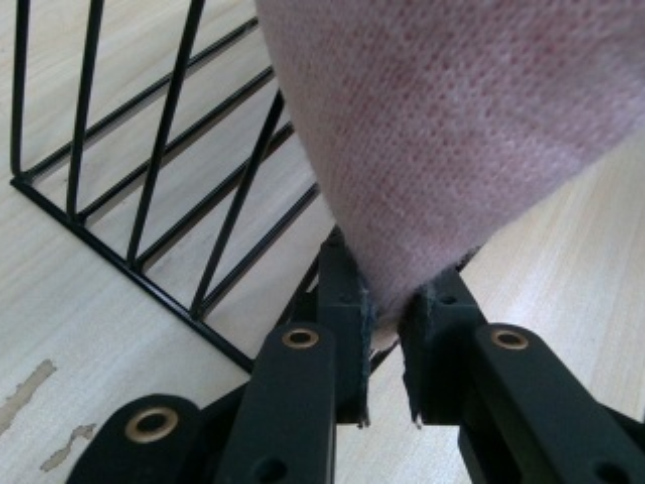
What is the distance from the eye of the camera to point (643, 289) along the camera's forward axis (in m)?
0.22

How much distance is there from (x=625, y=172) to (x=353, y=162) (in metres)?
0.26

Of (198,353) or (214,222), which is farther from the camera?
(214,222)

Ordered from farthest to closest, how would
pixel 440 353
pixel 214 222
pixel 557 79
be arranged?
pixel 214 222 → pixel 440 353 → pixel 557 79

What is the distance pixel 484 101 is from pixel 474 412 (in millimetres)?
51

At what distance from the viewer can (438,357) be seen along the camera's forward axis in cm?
8.0

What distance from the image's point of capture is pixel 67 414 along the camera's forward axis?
154 mm

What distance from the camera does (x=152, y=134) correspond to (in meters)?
0.21

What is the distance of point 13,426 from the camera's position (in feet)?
0.49

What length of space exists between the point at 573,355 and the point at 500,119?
178 mm

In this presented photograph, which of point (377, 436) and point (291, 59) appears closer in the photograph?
point (291, 59)

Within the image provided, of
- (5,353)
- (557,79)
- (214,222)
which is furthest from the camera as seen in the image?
(214,222)

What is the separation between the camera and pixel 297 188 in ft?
0.69

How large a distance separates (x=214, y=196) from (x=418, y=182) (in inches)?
5.68

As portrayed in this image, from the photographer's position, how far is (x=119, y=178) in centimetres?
19.9

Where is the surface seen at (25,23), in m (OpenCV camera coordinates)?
(-0.097, -0.072, 0.146)

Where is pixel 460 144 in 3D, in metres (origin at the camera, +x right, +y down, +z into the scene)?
(0.020, -0.014, 0.064)

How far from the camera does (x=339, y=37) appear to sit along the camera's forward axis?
6.4cm

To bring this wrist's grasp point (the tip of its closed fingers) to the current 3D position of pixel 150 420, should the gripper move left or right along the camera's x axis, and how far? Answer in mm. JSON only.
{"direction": "left", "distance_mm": 37}

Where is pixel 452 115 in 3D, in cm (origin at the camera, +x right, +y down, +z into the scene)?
(1.9, -1.8, 6.2)

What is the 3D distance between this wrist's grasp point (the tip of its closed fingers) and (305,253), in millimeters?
87

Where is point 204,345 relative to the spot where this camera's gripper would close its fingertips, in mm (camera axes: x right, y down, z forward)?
(-60, 33, 59)

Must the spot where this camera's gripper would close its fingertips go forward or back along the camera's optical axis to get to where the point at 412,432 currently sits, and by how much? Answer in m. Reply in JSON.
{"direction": "forward", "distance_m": 0.058}

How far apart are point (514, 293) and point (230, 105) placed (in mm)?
171

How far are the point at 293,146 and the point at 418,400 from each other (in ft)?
0.54

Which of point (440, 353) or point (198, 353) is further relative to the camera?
point (198, 353)

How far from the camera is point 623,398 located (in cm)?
19.2
